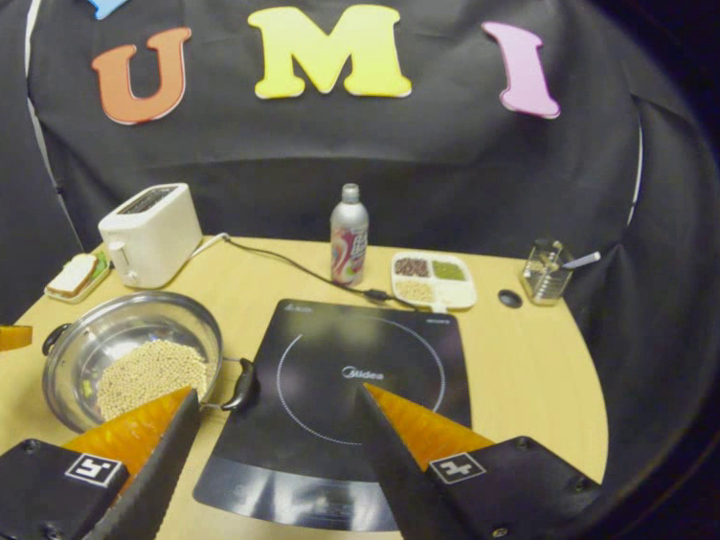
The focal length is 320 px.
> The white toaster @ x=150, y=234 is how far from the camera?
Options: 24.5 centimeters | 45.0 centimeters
45.0 centimeters
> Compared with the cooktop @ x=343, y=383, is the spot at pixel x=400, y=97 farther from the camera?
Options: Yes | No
Yes
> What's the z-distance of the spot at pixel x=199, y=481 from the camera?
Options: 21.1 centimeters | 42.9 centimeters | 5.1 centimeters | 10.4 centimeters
21.1 centimeters
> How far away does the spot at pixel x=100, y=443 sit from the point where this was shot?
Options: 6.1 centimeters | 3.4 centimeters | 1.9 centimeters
6.1 centimeters
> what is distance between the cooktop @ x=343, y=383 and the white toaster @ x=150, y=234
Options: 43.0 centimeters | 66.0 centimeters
43.0 centimeters
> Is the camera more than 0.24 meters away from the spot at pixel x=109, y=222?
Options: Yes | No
Yes
